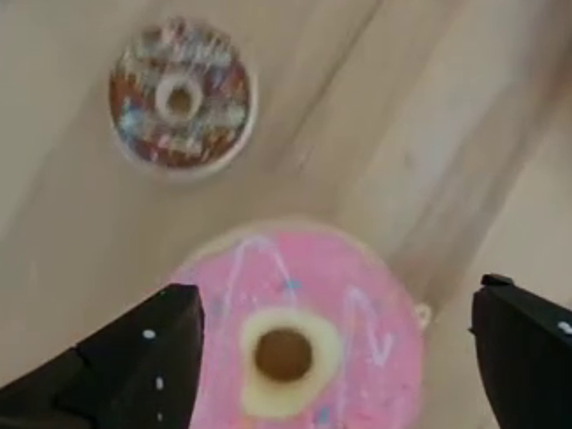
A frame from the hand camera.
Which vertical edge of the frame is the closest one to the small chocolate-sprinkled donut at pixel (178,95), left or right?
left

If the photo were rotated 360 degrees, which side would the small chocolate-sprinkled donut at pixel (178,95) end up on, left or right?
left

